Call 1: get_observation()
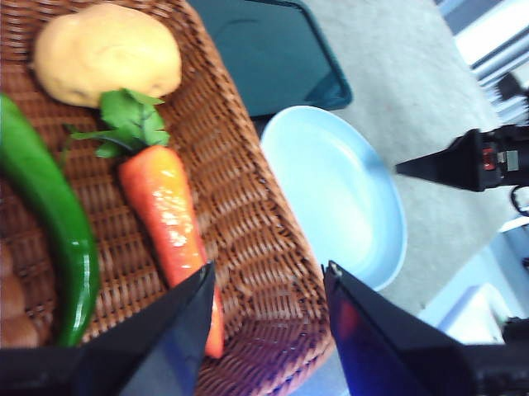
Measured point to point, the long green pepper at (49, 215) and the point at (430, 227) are 453 millimeters apart.
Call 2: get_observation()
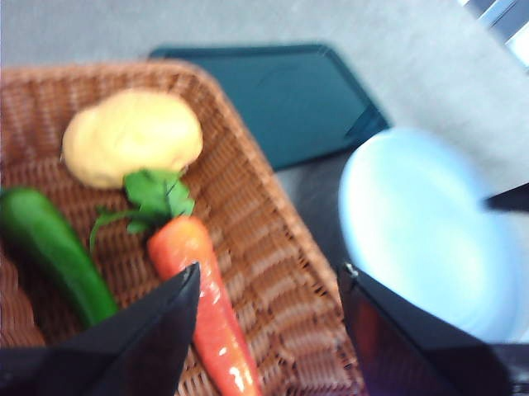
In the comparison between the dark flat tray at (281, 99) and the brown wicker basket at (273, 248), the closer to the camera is the brown wicker basket.
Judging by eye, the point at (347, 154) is 429 millimeters from the camera.
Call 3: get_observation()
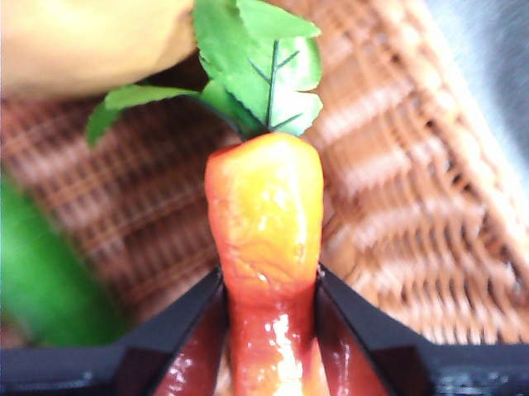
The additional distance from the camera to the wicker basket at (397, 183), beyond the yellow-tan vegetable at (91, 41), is 33 millimeters.
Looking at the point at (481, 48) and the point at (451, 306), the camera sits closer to the point at (451, 306).
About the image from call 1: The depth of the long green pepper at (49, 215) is 204 millimeters.
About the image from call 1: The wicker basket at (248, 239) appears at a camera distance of 277 millimeters.
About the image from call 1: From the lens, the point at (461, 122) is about 716 millimeters away.
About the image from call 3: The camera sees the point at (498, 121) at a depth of 183 millimeters.
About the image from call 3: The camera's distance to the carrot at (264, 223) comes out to 104 millimeters.
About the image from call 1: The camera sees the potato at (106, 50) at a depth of 229 millimeters.
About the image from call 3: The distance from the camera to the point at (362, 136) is 138 millimeters.
